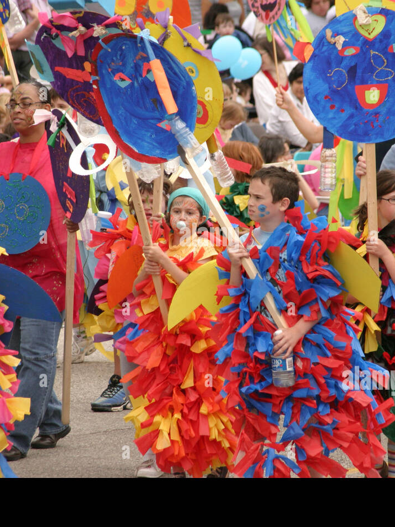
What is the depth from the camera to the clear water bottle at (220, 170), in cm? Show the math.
Edge pixels: (213, 153), (229, 186)
Actual span across the view ≈ 17.5 cm
Span in pixels = √((229 - 213)² + (186 - 153)²) = 37 px
Focal length ≈ 840 px
Distance = focal length × actual span / span in pixels = 840 × 17.5 / 37 = 397.3 cm
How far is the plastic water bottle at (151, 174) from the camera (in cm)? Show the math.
Edge pixels: (137, 173), (161, 173)
Actual span across the view ≈ 11.3 cm
Span in pixels = 161 - 137 = 24 px
Distance = focal length × actual span / span in pixels = 840 × 11.3 / 24 = 395.5 cm
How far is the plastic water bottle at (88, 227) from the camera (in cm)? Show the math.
Edge pixels: (91, 209), (81, 239)
Actual span across the view ≈ 18.0 cm
Span in pixels = √((91 - 81)² + (239 - 209)²) = 32 px
Distance = focal length × actual span / span in pixels = 840 × 18.0 / 32 = 472.5 cm
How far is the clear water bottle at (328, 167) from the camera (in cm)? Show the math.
Edge pixels: (329, 148), (327, 192)
Actual span across the view ≈ 22.4 cm
Span in pixels = √((329 - 327)² + (192 - 148)²) = 44 px
Distance = focal length × actual span / span in pixels = 840 × 22.4 / 44 = 427.6 cm
